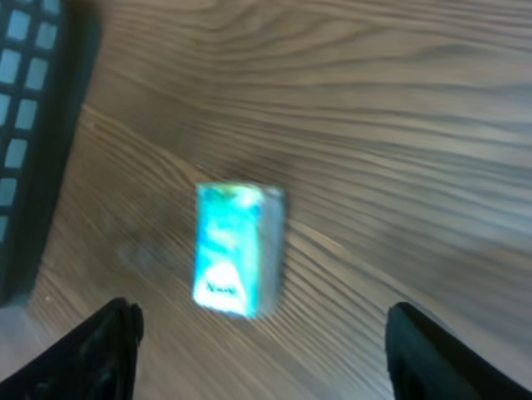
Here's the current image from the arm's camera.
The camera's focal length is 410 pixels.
Is the teal packet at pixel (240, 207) positioned less than 7 cm from the arm's fingertips? Return a boolean.
False
